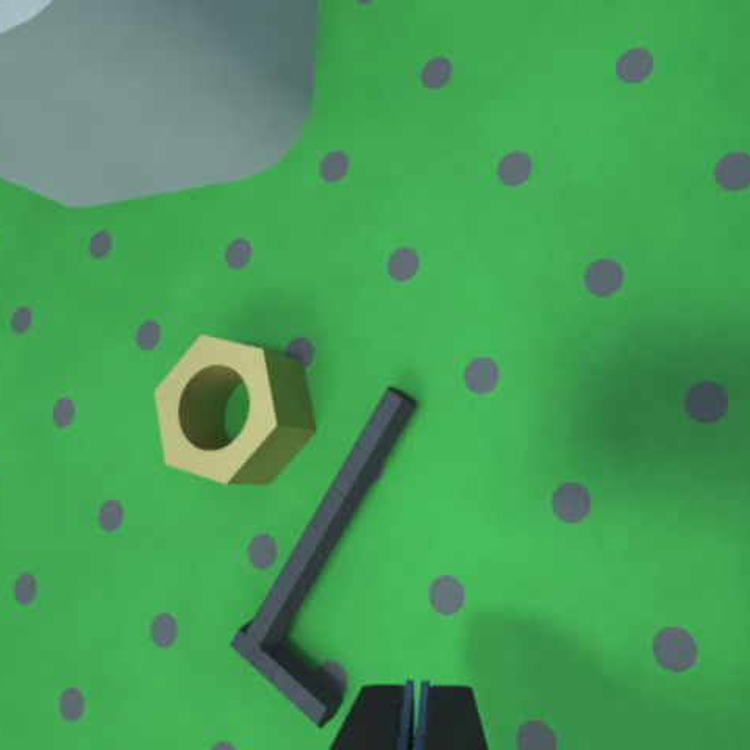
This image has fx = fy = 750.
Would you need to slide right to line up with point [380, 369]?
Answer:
no
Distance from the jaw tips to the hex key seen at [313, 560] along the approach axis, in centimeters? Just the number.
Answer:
5.5
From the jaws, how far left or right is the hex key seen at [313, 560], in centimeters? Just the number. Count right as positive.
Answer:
-2.8
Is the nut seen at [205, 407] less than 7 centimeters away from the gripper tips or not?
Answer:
no
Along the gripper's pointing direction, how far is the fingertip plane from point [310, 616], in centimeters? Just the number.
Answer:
5.6
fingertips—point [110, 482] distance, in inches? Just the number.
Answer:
5.0
